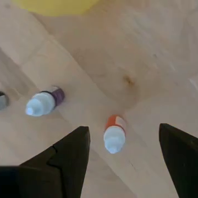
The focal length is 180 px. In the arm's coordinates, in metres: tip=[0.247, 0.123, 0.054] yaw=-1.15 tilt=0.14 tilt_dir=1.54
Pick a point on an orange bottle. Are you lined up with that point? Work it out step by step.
Orange bottle: at (114, 133)
Spot straight below the gripper: (127, 101)
Error right in the image ≈ -0.008 m
Error up in the image ≈ -0.013 m
Image right, in the arm's axes = (cos(yaw), sin(yaw)) = (cos(-1.15), sin(-1.15)) = (0.408, -0.913)
Image up, in the arm's axes = (-sin(yaw), cos(yaw)) = (0.913, 0.408)
Move = error right × image right + error up × image up = -0.008 × (0.408, -0.913) + (-0.013) × (0.913, 0.408) = (-0.015, 0.002) m
New position = tip + move = (0.247, 0.123) + (-0.015, 0.002) = (0.232, 0.125) m
Length of the move = √((-0.015)² + 0.002²) = 0.015 m
Lined up (within 0.02 m)? 0.015 < 0.02, so yes
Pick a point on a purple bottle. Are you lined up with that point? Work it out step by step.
Purple bottle: at (44, 102)
Spot straight below the gripper: (127, 101)
Error right in the image ≈ -0.062 m
Error up in the image ≈ 0.009 m
Image right, in the arm's axes = (cos(yaw), sin(yaw)) = (cos(-1.15), sin(-1.15)) = (0.408, -0.913)
Image up, in the arm's axes = (-sin(yaw), cos(yaw)) = (0.913, 0.408)
Move = error right × image right + error up × image up = -0.062 × (0.408, -0.913) + 0.009 × (0.913, 0.408) = (-0.017, 0.060) m
New position = tip + move = (0.247, 0.123) + (-0.017, 0.060) = (0.230, 0.183) m
Length of the move = √((-0.017)² + 0.060²) = 0.062 m
Lined up (within 0.02 m)? 0.062 ≥ 0.02, so no
